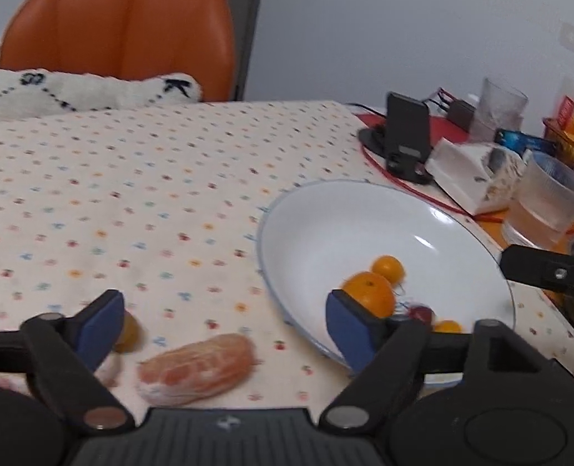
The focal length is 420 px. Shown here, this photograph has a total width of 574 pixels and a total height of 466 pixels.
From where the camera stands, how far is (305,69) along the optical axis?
4.797 ft

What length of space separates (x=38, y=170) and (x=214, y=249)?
0.635 feet

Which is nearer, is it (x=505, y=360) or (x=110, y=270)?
(x=505, y=360)

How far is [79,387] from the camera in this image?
2.60 inches

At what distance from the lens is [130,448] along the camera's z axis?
0.05 metres

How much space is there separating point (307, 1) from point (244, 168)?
4.057ft

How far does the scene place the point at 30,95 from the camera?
23.02 inches

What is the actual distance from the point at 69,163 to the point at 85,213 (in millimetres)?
84

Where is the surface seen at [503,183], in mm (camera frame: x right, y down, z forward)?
(254, -51, 433)

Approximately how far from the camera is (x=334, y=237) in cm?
34.2

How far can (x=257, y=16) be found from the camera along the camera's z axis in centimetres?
166.6

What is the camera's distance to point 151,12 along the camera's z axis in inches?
26.68

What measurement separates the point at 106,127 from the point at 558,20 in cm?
89.0

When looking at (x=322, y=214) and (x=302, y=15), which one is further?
(x=302, y=15)

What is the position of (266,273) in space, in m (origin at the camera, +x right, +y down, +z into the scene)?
(-0.012, 0.025, 0.254)

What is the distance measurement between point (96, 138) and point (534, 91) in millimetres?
865

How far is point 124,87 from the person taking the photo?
658 mm

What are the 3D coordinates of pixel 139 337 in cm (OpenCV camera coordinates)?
(-8.9, 6.6, 23.8)

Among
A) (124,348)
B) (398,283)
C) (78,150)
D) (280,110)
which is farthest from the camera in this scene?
(280,110)

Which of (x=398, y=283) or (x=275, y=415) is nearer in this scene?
(x=275, y=415)

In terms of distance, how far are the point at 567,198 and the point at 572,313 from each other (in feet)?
0.38

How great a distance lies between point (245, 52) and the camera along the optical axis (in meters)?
1.76

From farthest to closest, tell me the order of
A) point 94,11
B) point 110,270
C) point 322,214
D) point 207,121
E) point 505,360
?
point 94,11, point 207,121, point 322,214, point 110,270, point 505,360
